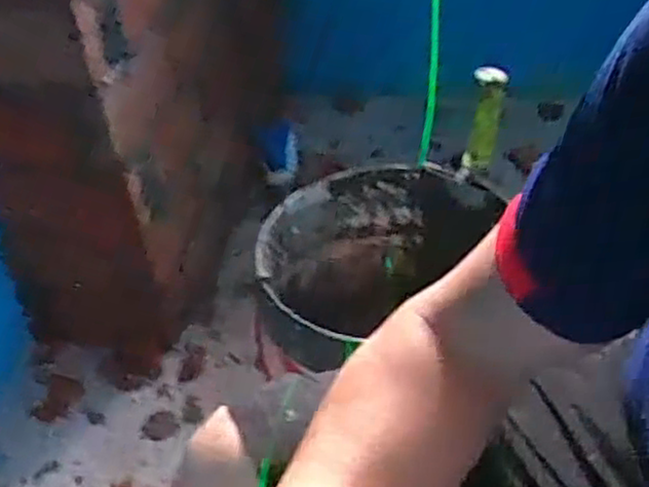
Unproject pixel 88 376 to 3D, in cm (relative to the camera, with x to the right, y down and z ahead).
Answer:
(-36.6, 20.7, 117.0)

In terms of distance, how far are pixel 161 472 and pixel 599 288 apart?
2.653 ft

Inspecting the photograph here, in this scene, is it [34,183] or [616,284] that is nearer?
[616,284]

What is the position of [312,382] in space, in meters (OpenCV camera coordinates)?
(-0.008, 0.091, 0.492)

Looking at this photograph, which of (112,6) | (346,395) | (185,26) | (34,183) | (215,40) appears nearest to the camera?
(346,395)

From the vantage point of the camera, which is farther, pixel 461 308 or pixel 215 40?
pixel 215 40

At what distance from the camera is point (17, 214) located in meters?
1.085

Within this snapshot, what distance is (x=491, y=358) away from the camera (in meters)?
0.431

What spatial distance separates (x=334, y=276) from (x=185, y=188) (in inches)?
16.44

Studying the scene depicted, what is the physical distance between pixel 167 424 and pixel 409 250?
1.424 ft

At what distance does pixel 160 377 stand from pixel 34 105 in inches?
17.45

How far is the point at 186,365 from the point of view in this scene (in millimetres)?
1148

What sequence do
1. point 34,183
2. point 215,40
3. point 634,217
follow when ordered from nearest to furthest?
point 634,217 → point 34,183 → point 215,40

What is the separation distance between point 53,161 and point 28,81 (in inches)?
5.14

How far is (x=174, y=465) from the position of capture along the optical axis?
1047mm

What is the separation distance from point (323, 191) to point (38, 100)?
0.393 m

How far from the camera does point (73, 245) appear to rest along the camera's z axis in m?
1.137

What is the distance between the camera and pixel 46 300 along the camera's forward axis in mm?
1156

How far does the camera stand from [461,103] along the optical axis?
5.480 ft

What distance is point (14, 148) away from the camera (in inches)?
40.60

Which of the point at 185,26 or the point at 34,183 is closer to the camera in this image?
the point at 34,183

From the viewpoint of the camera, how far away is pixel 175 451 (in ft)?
3.436

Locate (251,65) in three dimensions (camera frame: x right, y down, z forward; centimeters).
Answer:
(-14.5, -35.1, 149.2)
